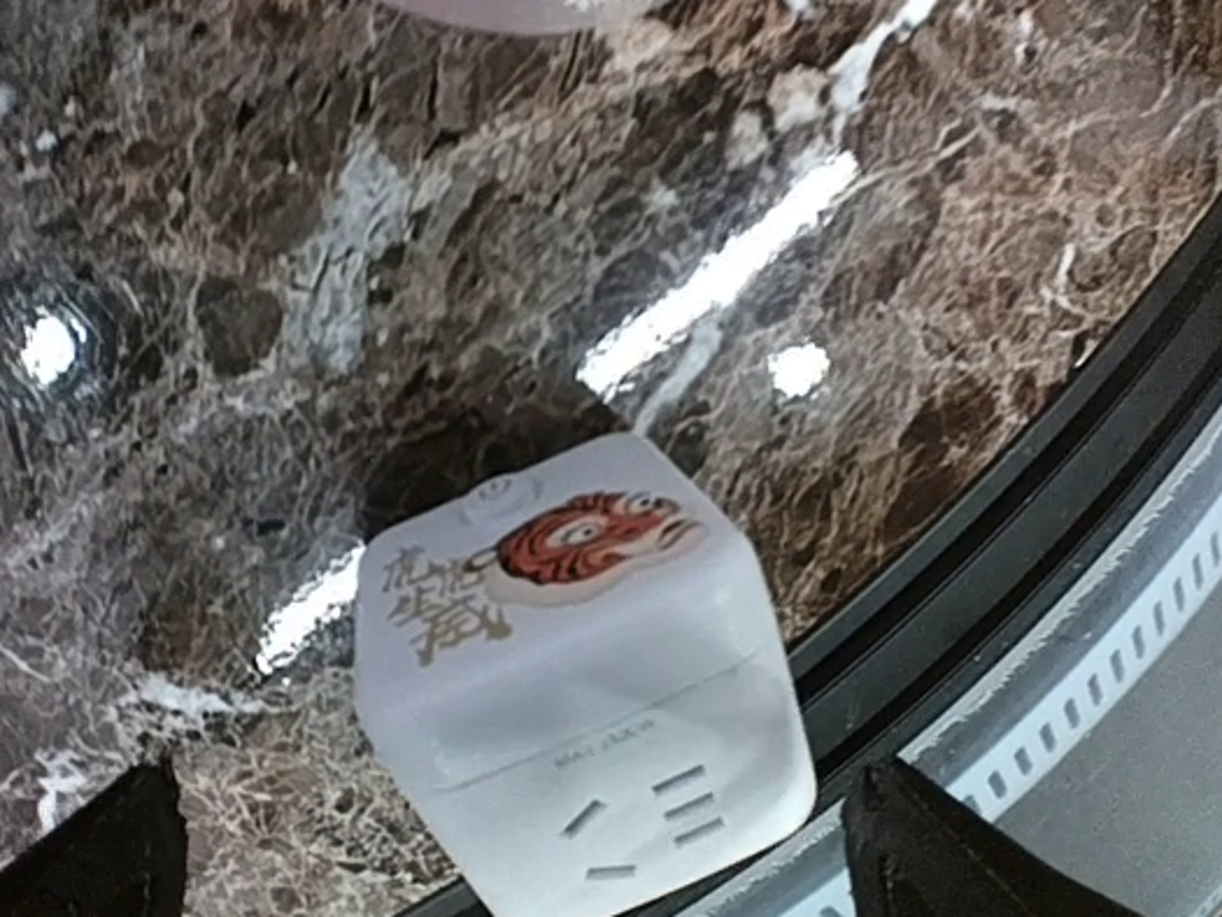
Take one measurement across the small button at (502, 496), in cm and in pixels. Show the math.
Real size: about 1.3 cm
Opposite edges: (463, 510), (538, 485)
Size in pixels = sqrt((538 - 463)^2 + (510 - 485)^2) = 79 px
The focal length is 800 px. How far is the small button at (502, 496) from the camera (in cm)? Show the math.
Distance = focal length * real size / size in pixels = 800 * 1.3 / 79 = 13.2 cm
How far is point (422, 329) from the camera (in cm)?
13.7
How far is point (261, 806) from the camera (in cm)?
15.8
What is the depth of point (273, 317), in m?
0.13
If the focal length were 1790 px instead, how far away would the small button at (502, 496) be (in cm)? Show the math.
Distance = focal length * real size / size in pixels = 1790 * 1.3 / 79 = 29.5 cm
